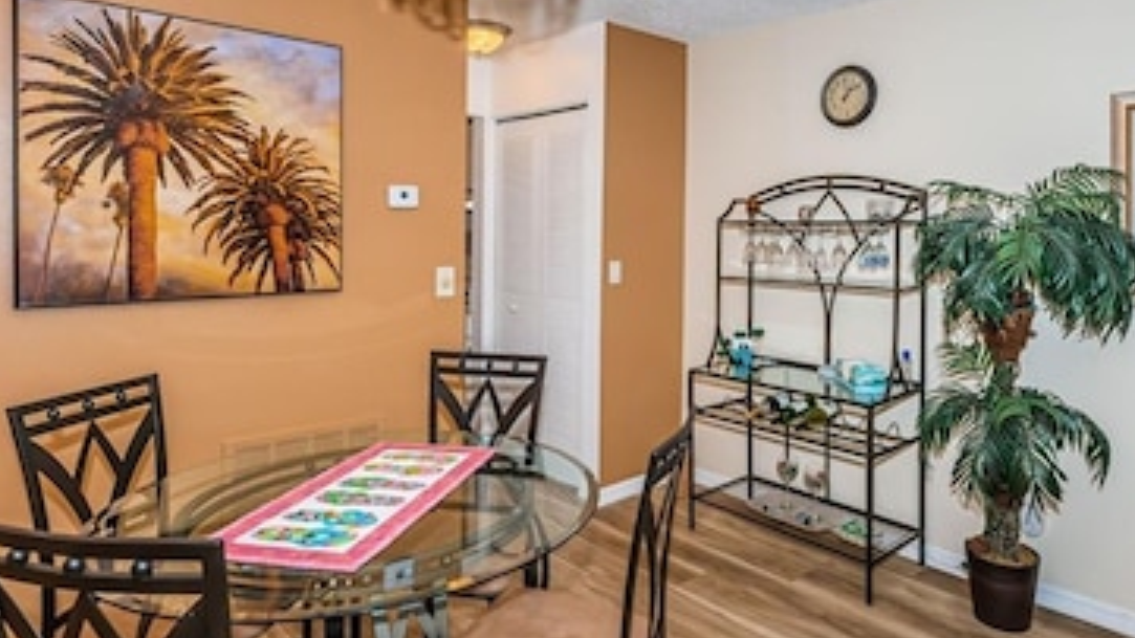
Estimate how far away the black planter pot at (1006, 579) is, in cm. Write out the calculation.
Edges: (1017, 544), (1017, 634)
Actual size ~ 33.3 cm
Size in the image = 634 - 544 = 90 px
Focal length ~ 740 px
Depth = focal length * actual size / size in the image = 740 * 33.3 / 90 = 273.8 cm
